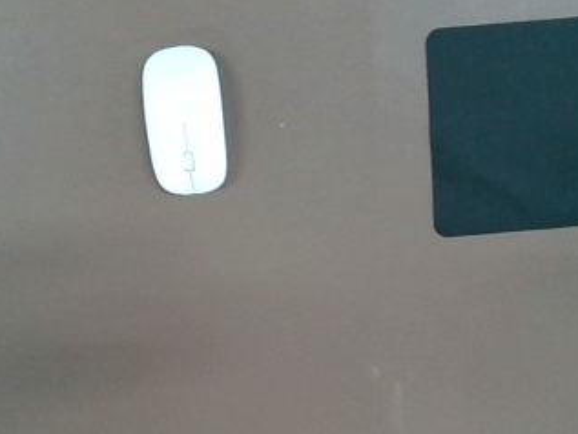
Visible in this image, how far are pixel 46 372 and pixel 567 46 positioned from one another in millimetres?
492

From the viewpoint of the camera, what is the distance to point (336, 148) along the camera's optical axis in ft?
1.823

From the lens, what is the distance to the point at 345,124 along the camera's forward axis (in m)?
0.552

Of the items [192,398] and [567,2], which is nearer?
[567,2]

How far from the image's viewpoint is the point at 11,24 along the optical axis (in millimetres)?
527

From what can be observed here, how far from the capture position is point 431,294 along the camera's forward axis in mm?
581

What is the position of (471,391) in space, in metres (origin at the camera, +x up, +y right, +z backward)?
(-0.147, 0.153, -0.599)

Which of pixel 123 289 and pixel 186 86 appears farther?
pixel 123 289

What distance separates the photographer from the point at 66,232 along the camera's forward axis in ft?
1.837

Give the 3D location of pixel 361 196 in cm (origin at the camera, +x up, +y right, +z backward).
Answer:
(1.6, 5.7, -56.4)

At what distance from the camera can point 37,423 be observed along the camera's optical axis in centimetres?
59.0

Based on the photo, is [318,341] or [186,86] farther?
[318,341]

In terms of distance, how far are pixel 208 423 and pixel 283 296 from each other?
129 millimetres

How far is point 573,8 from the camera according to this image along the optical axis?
0.542 metres

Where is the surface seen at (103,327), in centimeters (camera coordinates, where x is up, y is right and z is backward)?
(-9.1, -15.4, -57.6)

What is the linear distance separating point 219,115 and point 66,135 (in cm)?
12.2

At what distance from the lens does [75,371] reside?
583 mm

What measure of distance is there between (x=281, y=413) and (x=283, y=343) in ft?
0.204

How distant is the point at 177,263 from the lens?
568 millimetres

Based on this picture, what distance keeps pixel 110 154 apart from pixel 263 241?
139 mm

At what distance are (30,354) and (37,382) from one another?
2.5 cm
